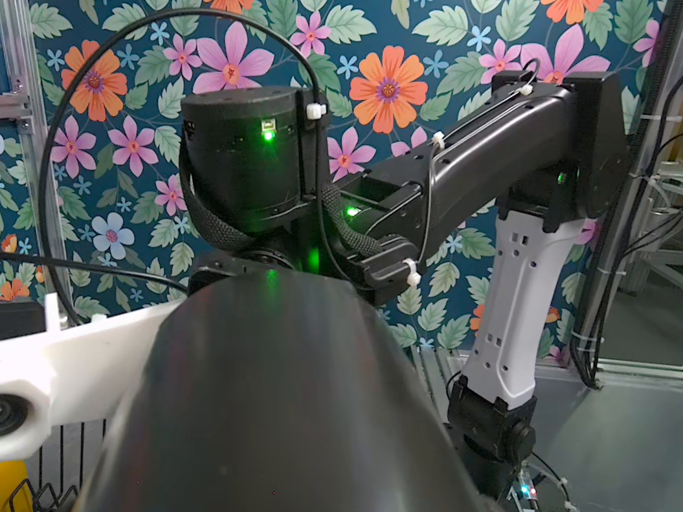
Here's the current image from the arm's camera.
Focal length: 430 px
At what distance from the camera does pixel (462, 294) appear? Use a full sentence.

Pixel (462, 294) sits 83.8cm from the camera.

At what distance from the camera does pixel (651, 247) appear? Use a full sentence.

Pixel (651, 247) sits 78.1cm from the camera.

At what distance from the camera does pixel (479, 30) appear? Use a full sentence.

Pixel (479, 30) sits 70.1cm from the camera.

At what distance from the camera does pixel (178, 98) appear? Use a full sentence.

Pixel (178, 98) sits 72.6cm from the camera.

At what distance from the camera does pixel (69, 26) appear? Use a full sentence.

Pixel (69, 26) sits 68.8cm from the camera.

